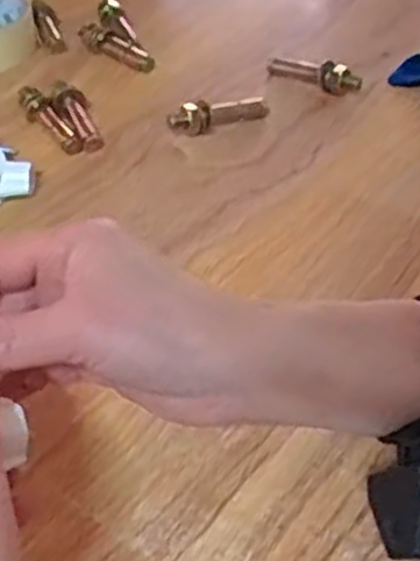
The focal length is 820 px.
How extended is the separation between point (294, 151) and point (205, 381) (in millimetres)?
242

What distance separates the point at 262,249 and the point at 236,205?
0.037 meters

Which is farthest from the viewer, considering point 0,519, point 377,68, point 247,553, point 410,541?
point 377,68

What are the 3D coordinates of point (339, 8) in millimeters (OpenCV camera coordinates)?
(102, -214, 643)

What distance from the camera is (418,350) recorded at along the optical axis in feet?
0.960

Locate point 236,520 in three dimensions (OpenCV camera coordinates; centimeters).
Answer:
(1.0, 9.0, 31.2)

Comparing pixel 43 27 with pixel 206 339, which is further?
pixel 43 27

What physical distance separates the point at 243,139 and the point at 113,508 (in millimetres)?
261

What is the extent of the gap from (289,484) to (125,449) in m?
0.067

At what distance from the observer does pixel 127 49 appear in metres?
0.575

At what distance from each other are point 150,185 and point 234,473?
0.200m

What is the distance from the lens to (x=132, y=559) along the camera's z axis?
0.301m

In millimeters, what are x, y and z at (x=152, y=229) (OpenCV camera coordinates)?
(-31, -28, 446)

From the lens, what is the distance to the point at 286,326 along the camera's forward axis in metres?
0.290

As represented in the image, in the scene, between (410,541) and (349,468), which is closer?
(410,541)

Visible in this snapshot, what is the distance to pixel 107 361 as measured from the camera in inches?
10.82

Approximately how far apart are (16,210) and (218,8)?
0.284 m

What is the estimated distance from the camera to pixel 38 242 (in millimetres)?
296

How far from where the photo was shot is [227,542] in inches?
11.96

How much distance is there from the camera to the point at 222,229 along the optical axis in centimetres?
44.0

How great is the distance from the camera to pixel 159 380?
0.916 ft

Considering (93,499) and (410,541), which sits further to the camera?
(93,499)

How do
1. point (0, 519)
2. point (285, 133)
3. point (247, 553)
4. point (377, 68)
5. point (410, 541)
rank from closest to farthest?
point (0, 519), point (410, 541), point (247, 553), point (285, 133), point (377, 68)
